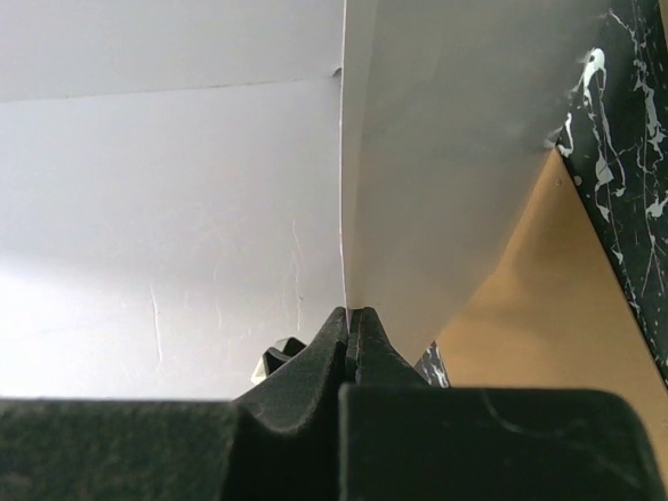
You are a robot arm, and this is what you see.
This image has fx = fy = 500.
Depth of point (136, 182) from the viewer? [centimeters]
I'd say 69.1 centimetres.
How far back from the lens is point (502, 409)? [centimeters]
Approximately 3.2 centimetres.
does point (103, 154) exceed 100 centimetres in distance from the camera
Reply YES or NO.
NO
What's the z-distance of point (97, 66) from the camera? [centimeters]
Estimated at 63.3 centimetres.
distance point (287, 324) and point (136, 182)
[centimeters]
That's roughly 28.2 centimetres.
